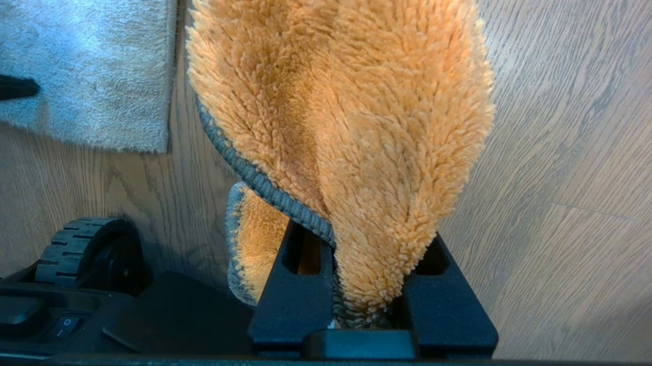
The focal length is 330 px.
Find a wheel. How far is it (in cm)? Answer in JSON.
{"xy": [91, 255], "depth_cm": 41.7}
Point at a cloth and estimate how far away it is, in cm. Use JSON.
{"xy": [91, 47], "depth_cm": 37.3}
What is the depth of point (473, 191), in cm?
46.9
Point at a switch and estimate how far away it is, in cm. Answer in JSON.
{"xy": [66, 323], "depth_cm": 35.0}
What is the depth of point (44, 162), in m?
0.467
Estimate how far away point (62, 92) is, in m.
0.390
